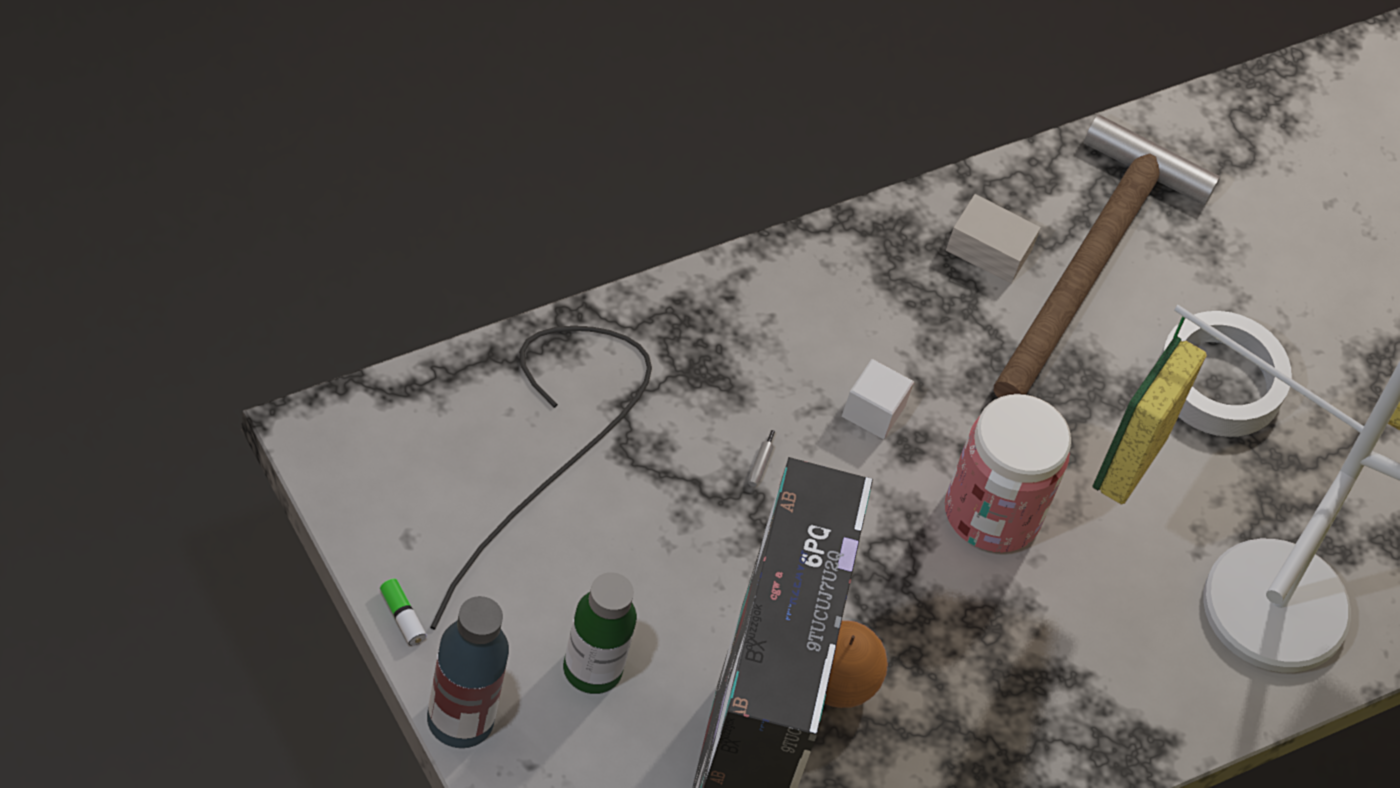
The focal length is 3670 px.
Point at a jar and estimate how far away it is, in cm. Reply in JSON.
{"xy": [1008, 473], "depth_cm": 265.4}
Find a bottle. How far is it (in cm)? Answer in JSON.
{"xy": [601, 635], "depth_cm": 255.7}
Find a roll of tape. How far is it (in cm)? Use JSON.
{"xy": [1230, 415], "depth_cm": 281.4}
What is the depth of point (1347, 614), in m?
2.740
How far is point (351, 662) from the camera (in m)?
3.342
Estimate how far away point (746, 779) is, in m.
2.340
